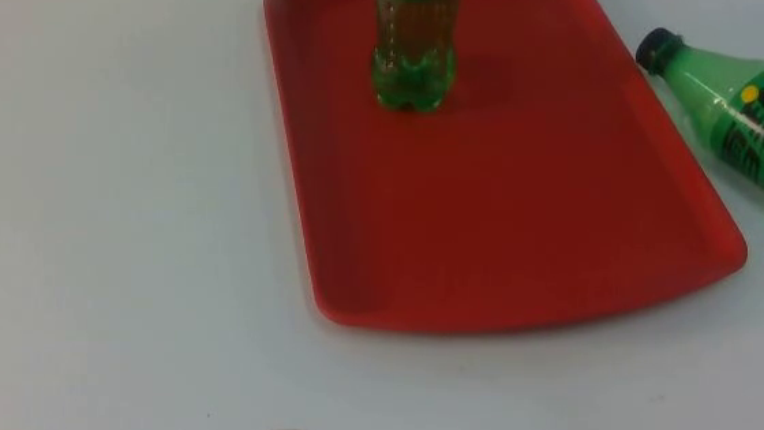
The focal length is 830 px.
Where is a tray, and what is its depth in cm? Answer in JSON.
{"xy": [505, 230], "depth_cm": 51.8}
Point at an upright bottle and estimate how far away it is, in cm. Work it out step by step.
Pixel: (412, 11)
Opposite edges: (377, 13), (456, 13)
Span in pixels = 456 - 377 = 79 px
Real span ≈ 5.0 cm
Depth = focal length * real span / span in pixels = 830 * 5.0 / 79 = 52.5 cm
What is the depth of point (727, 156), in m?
0.541
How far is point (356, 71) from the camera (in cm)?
62.1
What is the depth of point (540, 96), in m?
0.599
